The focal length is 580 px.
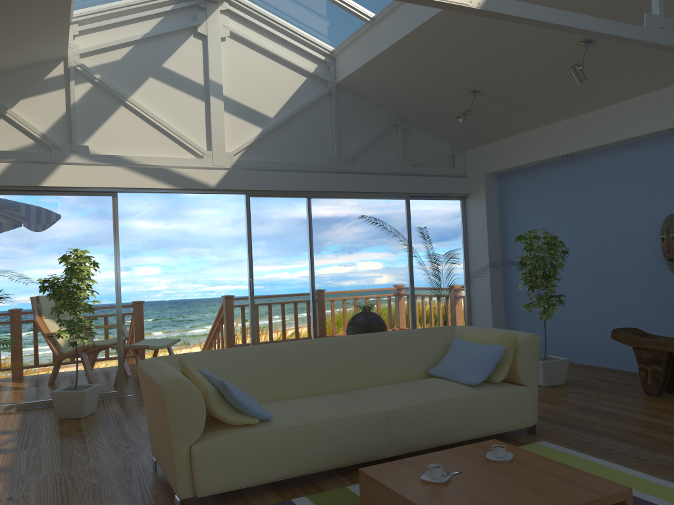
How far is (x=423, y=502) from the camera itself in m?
2.26

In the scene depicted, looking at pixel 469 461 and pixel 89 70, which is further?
pixel 89 70

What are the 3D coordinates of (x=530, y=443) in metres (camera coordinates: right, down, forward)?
(1.19, 1.17, 3.59)

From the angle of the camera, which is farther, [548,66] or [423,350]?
[548,66]

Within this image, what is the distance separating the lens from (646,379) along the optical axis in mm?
4667

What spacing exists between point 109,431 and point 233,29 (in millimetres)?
4186

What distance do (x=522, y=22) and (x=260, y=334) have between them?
4.34 m

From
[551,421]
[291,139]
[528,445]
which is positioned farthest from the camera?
[291,139]

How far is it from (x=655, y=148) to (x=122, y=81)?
16.7ft

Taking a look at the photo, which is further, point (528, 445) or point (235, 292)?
point (235, 292)

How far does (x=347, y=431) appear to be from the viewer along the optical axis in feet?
10.2

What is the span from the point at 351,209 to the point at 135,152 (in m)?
2.42

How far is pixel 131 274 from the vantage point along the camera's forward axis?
1193cm

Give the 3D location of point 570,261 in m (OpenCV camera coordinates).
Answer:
(2.50, 0.10, 6.26)

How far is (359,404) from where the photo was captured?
3.33 meters

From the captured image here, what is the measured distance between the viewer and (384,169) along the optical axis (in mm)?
6938

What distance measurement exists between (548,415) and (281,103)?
13.8ft

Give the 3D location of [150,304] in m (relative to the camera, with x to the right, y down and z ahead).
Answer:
(-3.86, 1.08, 12.06)

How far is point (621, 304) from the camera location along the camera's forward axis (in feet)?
18.7

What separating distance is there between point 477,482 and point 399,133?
17.2 ft

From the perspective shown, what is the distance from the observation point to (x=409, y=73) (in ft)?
19.7

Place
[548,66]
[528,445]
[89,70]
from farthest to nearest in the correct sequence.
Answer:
[89,70] > [548,66] > [528,445]

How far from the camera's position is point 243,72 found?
628cm
